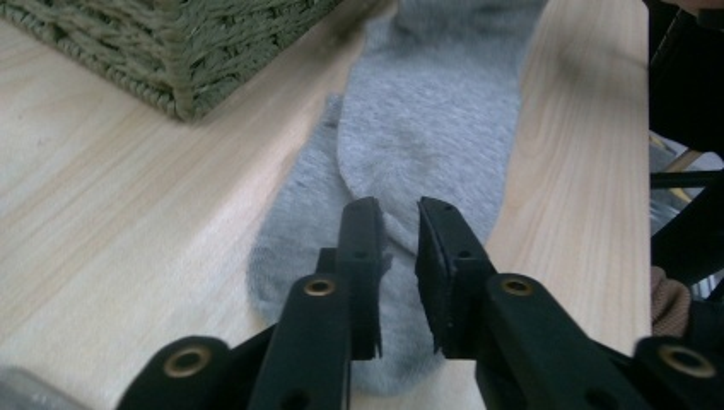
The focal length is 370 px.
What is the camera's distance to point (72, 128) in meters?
0.129

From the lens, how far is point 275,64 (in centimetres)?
17.1

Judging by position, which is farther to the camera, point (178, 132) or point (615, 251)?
point (615, 251)

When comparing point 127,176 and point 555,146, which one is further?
point 555,146

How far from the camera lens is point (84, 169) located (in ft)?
0.403

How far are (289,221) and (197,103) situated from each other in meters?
0.061

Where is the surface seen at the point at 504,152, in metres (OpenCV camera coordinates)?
(0.067, -0.024, 0.173)

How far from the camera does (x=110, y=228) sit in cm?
11.6

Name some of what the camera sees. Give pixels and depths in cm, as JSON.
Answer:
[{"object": "green wicker basket", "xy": [169, 52], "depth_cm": 11.3}, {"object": "grey sock", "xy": [427, 128], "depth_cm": 16.4}]

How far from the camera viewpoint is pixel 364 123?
158 millimetres

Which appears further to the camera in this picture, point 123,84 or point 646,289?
point 646,289

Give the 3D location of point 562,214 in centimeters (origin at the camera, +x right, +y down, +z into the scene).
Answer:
(9.4, 0.5, 17.2)

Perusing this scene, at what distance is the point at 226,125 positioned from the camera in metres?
0.147

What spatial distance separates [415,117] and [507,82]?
67mm

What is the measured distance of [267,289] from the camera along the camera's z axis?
10.6 cm

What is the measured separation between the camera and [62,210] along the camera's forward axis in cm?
11.4

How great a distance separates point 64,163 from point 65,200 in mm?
15
